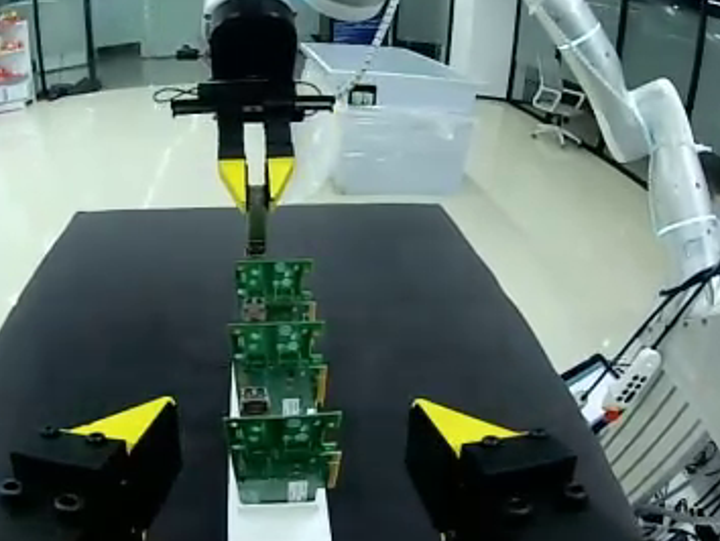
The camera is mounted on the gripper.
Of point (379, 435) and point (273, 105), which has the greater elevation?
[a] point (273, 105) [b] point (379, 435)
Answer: a
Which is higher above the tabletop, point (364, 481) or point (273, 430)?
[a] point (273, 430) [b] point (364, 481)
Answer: a
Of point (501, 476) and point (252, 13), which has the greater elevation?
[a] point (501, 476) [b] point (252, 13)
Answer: b
